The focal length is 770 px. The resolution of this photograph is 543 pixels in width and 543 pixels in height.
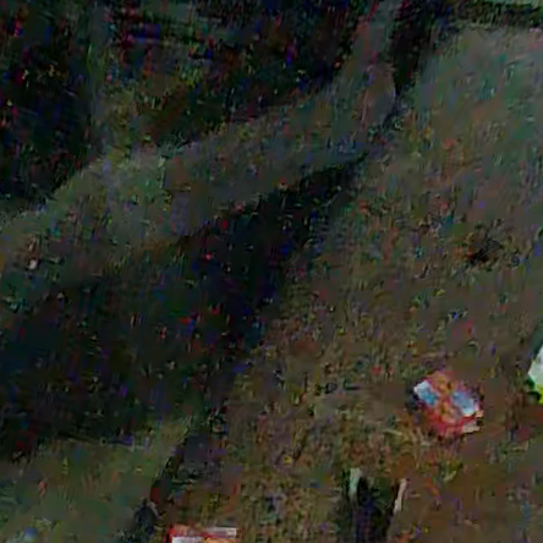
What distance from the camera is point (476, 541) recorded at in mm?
514

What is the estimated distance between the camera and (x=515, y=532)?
507mm

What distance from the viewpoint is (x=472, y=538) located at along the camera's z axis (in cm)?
51.5

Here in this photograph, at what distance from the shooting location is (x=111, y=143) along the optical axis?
0.26m

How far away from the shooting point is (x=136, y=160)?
0.895 feet

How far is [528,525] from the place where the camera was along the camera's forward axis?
50.5cm

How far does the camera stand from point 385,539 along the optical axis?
1.728 feet

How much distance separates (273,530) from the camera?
53.9cm
